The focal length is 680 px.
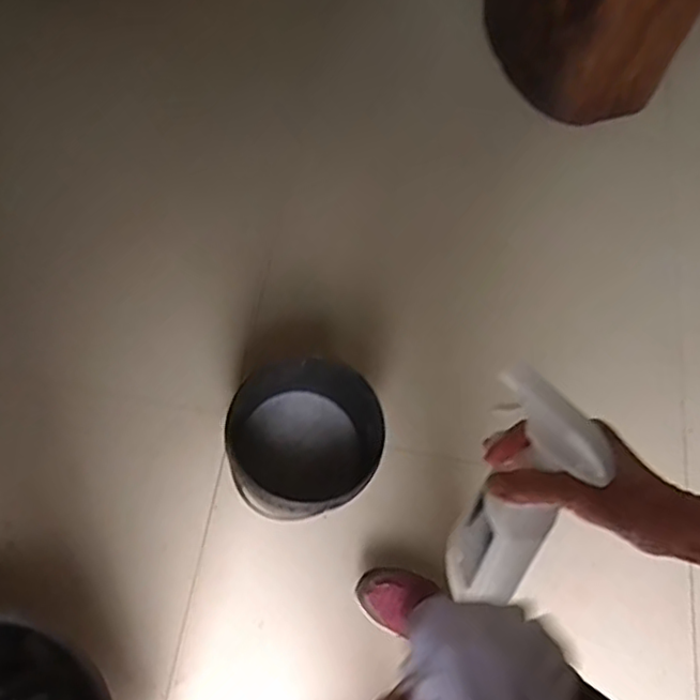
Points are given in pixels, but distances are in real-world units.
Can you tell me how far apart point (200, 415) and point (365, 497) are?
1.016ft

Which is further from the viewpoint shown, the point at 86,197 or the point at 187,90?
the point at 187,90

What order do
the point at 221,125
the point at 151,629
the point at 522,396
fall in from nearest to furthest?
1. the point at 522,396
2. the point at 151,629
3. the point at 221,125

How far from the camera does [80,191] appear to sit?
130.9 centimetres

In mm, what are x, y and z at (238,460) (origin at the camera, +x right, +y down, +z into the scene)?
(-159, 157, 959)

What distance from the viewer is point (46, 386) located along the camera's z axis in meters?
1.139

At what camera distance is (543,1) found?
146.7 centimetres

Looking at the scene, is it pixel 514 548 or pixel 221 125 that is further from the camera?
pixel 221 125

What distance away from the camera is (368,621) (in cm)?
103.4

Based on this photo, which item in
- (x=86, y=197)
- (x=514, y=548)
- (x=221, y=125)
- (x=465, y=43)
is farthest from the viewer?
(x=465, y=43)

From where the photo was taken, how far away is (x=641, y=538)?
1.332 feet

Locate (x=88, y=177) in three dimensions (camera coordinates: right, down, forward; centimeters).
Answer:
(-51.3, -33.9, 132.7)

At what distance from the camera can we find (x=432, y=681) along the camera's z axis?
0.929 feet

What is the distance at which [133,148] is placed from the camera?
1.387 metres

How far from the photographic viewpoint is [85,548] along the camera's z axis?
3.473 feet

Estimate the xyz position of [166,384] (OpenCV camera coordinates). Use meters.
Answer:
(-0.319, 0.060, 1.176)

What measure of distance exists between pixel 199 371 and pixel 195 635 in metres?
0.439

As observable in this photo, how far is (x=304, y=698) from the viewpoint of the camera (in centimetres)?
99.4

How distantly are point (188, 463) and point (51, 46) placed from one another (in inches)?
33.97

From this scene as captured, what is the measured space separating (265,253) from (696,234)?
102.7 centimetres

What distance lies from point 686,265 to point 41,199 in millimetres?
1431

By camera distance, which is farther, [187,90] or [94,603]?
[187,90]

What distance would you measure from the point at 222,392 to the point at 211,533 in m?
0.254
